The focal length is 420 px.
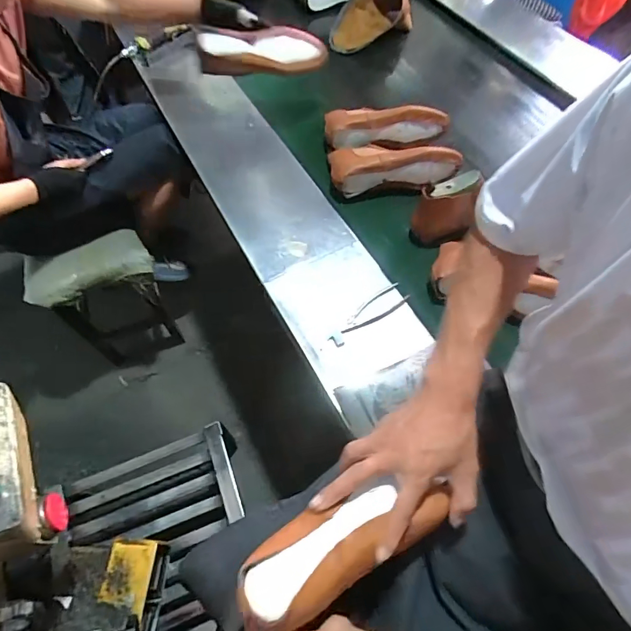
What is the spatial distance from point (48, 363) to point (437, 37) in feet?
5.526

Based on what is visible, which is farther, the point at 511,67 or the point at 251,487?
the point at 511,67

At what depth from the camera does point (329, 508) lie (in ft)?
1.475

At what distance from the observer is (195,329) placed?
1539mm

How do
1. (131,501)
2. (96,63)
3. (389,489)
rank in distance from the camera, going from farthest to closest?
(96,63), (131,501), (389,489)

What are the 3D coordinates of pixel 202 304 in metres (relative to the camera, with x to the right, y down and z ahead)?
(-0.403, -0.039, 1.505)

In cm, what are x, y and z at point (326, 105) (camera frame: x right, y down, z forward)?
(3.5, -68.4, 136.9)

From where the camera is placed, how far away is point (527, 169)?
40.7cm

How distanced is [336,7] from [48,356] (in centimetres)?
153.1

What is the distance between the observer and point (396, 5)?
1.391m

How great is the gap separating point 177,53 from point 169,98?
21.1 cm

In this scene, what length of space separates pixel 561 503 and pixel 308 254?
62.8 cm

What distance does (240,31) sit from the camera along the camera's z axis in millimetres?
943

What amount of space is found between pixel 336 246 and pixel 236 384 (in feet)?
1.735

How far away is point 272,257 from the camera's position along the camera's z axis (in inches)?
34.22

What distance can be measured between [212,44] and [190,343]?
95.8 cm

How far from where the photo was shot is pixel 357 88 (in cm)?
136.7

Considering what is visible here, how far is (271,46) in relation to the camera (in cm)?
96.8

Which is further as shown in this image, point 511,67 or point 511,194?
point 511,67

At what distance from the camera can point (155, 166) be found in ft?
3.587

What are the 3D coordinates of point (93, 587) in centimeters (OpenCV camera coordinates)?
(-45.2, 55.4, 86.8)

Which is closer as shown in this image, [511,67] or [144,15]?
[144,15]

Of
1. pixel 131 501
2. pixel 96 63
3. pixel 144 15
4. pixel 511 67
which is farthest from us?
pixel 511 67
